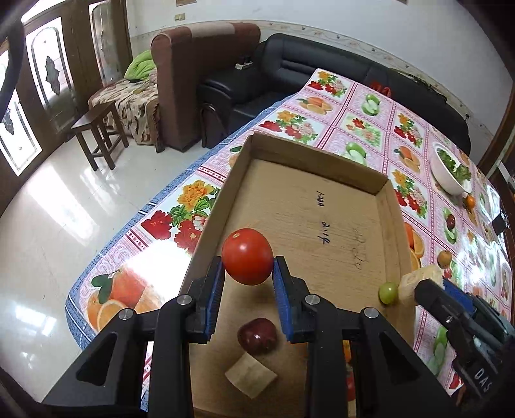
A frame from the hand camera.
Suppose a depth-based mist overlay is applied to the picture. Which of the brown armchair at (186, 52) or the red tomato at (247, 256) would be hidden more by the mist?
the brown armchair
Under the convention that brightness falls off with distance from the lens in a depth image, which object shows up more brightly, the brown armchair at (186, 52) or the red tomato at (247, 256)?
the red tomato
